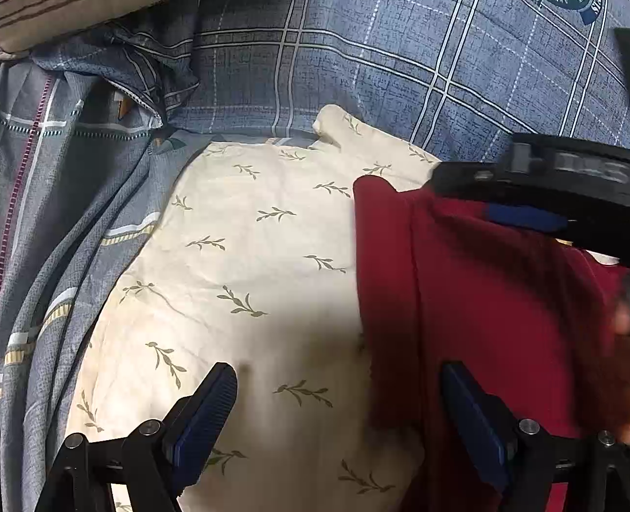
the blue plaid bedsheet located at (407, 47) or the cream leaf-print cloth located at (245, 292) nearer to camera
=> The cream leaf-print cloth
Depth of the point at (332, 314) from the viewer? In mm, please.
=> 161 mm
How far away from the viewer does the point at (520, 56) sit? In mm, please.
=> 215 mm
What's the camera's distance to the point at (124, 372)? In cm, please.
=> 12.8 cm
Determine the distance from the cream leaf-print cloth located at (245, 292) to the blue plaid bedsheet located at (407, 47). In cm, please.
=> 27.5 cm
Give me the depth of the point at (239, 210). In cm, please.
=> 21.0 cm
